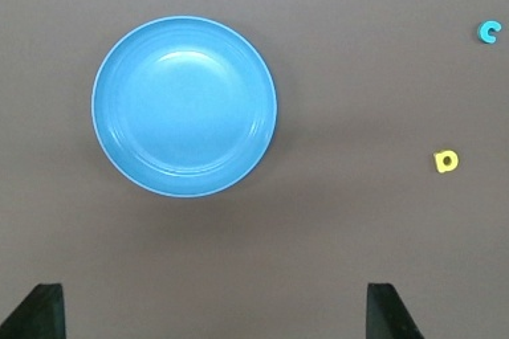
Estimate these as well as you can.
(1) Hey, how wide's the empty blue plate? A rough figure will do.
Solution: Maybe 8 inches.
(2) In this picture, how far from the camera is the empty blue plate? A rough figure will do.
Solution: Close to 22 inches.
